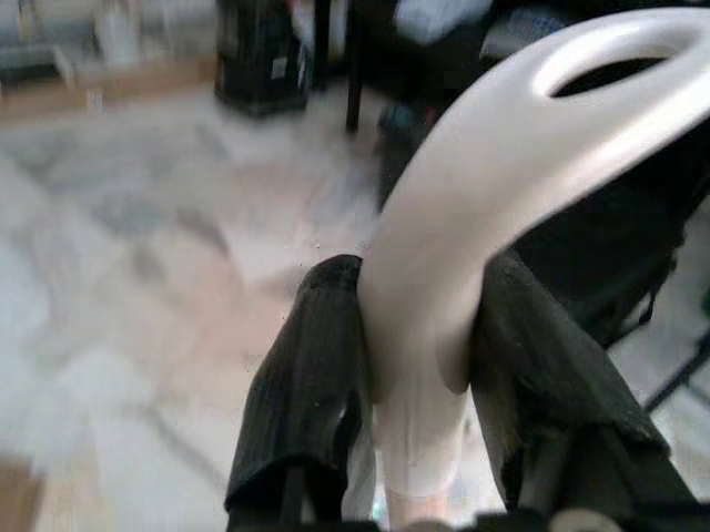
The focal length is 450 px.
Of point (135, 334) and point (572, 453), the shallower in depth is point (572, 453).
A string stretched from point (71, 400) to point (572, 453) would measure 35.8 inches.
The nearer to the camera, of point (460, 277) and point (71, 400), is point (460, 277).
